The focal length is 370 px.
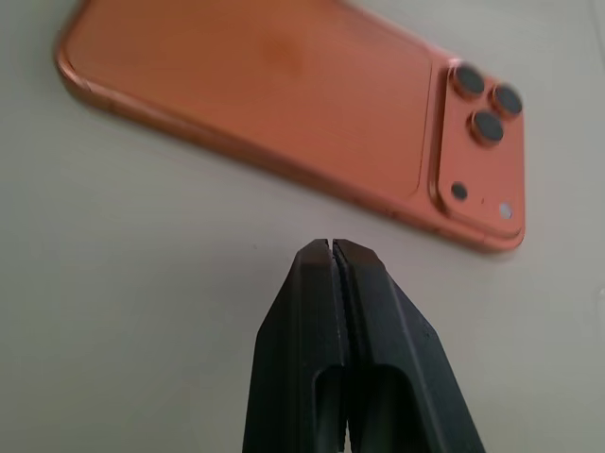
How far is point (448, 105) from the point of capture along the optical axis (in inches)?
6.47

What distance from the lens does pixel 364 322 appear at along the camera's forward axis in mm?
61

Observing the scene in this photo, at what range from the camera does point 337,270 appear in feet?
0.249

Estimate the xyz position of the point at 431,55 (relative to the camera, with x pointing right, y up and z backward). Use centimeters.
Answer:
(6.4, 8.1, -17.6)

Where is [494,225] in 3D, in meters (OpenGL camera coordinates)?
(0.081, 0.000, -0.153)

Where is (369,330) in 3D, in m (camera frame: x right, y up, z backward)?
(0.012, -0.017, -0.060)

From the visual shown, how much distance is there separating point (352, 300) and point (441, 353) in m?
0.017

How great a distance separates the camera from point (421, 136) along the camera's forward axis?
0.520 feet

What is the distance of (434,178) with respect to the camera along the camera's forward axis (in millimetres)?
152

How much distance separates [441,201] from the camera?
14.6 centimetres

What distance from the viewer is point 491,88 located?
177mm

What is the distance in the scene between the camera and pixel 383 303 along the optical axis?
2.52 inches

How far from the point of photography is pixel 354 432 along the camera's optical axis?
64 millimetres
